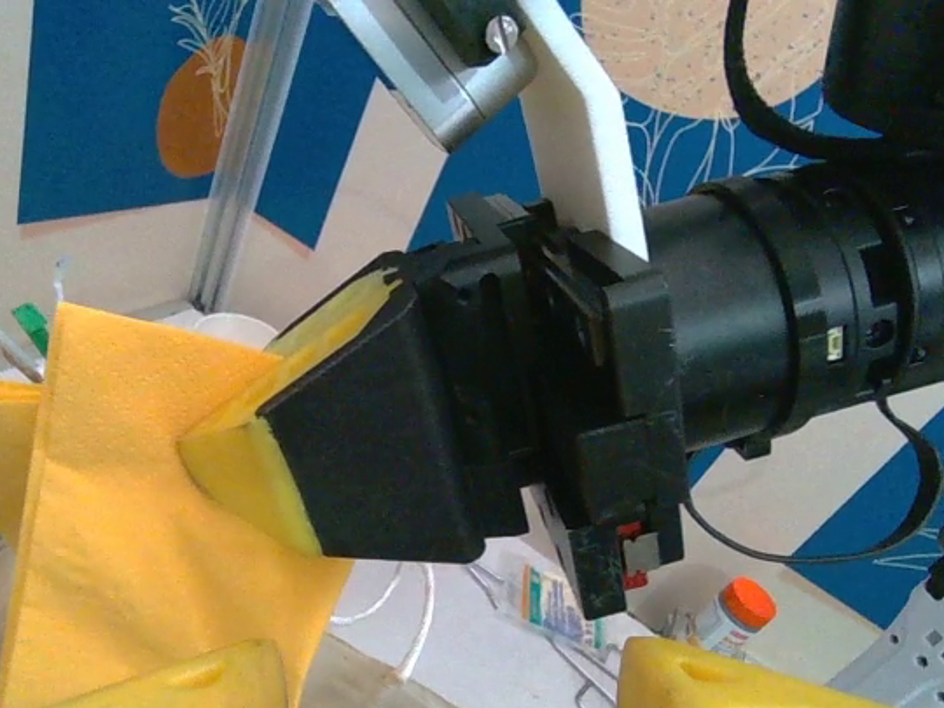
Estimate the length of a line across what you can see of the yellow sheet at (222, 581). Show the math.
Real span ~ 7.2 cm
Edge pixels: (20, 537), (332, 606)
Span in pixels = sqrt((332 - 20)**2 + (606 - 537)**2) = 320 px
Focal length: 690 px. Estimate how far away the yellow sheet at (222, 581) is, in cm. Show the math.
Depth = focal length * real span / span in pixels = 690 * 7.2 / 320 = 15.5 cm
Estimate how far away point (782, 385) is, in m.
0.139
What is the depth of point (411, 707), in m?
0.270
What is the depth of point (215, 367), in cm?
15.2
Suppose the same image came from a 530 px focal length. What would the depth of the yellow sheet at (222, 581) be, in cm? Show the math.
Depth = focal length * real span / span in pixels = 530 * 7.2 / 320 = 11.9 cm
